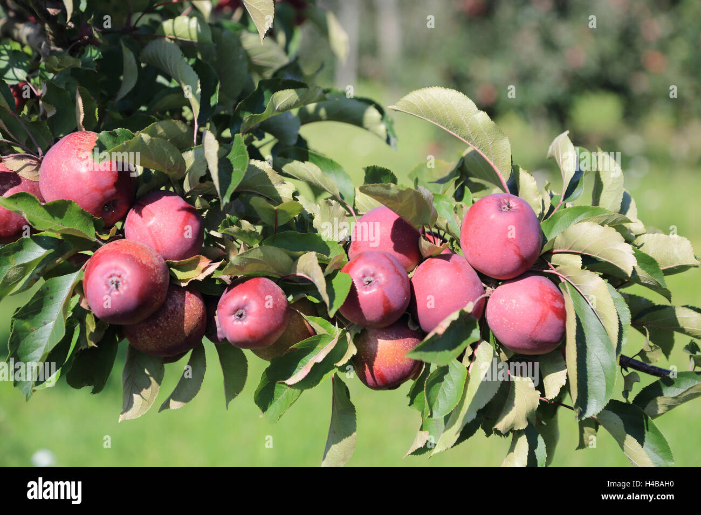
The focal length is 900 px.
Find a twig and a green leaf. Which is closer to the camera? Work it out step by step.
Twig: pixel (642, 366), depth ≈ 84.6 cm
Green leaf: pixel (588, 355), depth ≈ 74.8 cm
Comparison: 74.8 < 84.6
Answer: green leaf
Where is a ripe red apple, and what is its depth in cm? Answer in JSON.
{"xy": [86, 178], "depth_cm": 74.6}
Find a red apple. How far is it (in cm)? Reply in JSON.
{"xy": [500, 236], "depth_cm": 74.8}
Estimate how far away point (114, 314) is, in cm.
71.8
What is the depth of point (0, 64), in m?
0.910
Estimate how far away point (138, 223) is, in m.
0.759
